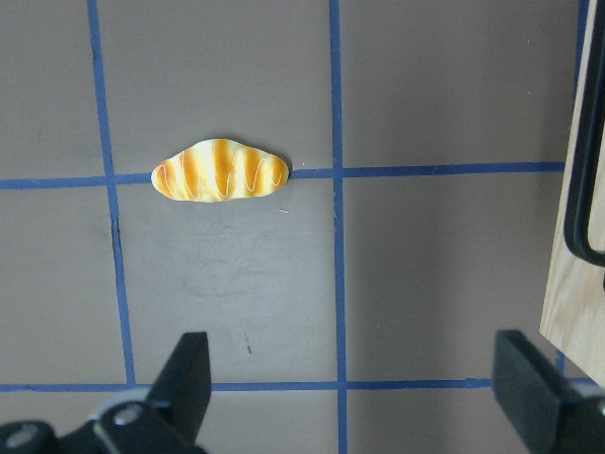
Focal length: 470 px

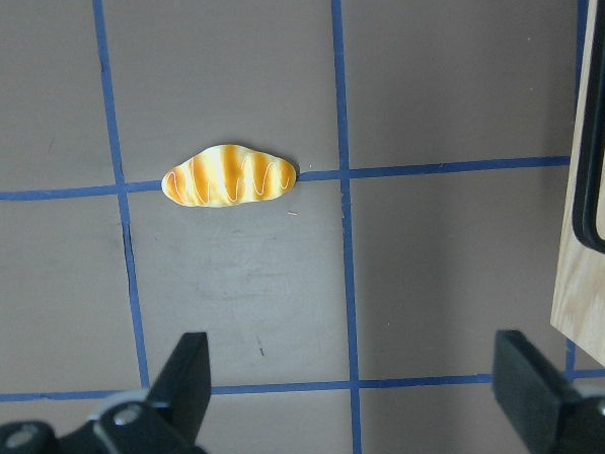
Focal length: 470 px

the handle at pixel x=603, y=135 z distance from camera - 24.4 cm
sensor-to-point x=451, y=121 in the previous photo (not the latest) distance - 47.1 cm
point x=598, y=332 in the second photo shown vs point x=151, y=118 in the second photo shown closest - Point x=598, y=332 in the second photo shown
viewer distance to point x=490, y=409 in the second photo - 53.3 cm
